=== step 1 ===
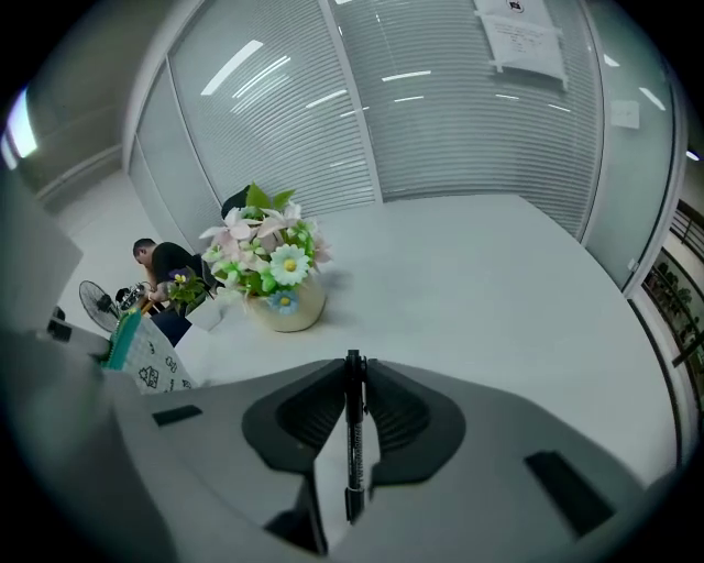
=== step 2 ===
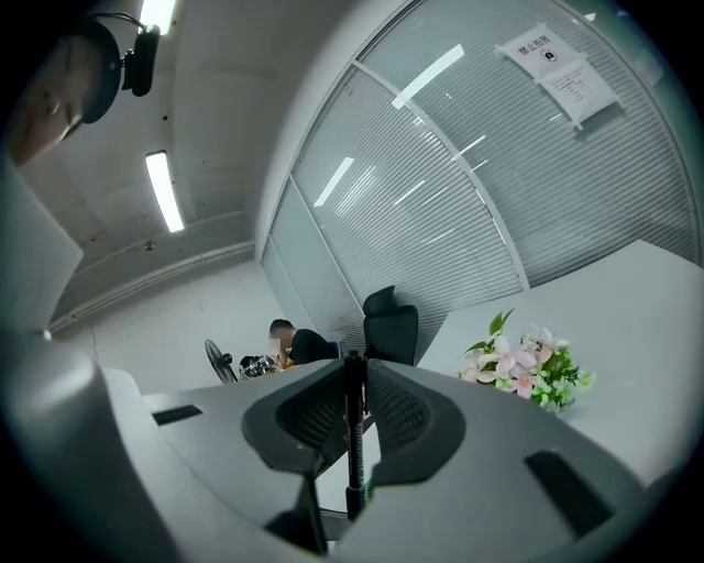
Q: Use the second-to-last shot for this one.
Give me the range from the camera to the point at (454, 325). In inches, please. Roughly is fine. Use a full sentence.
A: The point at (454, 325) sits 8in from the camera.
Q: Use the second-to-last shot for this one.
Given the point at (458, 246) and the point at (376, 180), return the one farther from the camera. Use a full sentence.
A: Measured from the camera, the farther of the point at (458, 246) and the point at (376, 180) is the point at (376, 180).
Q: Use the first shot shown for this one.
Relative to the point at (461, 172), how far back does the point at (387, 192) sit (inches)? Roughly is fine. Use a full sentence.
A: Along the optical axis, the point at (387, 192) lies beyond the point at (461, 172) by 6in.
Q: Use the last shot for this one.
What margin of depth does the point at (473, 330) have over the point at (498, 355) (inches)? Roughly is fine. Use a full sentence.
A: The distance from the camera to the point at (473, 330) exceeds that to the point at (498, 355) by 14in.
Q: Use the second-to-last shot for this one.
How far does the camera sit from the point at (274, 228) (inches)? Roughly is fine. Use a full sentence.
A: The point at (274, 228) sits 7in from the camera.
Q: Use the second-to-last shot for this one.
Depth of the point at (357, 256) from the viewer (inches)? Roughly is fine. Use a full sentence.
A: The camera's distance to the point at (357, 256) comes out to 15in.
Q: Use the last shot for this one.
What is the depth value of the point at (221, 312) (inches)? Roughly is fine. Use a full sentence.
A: As far as I can tell, the point at (221, 312) is 97in from the camera.
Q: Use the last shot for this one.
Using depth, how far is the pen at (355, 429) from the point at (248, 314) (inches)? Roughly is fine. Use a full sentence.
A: A string stretched from the pen at (355, 429) to the point at (248, 314) would measure 128in.
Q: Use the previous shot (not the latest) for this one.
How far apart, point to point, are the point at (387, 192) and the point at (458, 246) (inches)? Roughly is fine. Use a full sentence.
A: Measured in 3D, the distance from the point at (387, 192) to the point at (458, 246) is 18in.
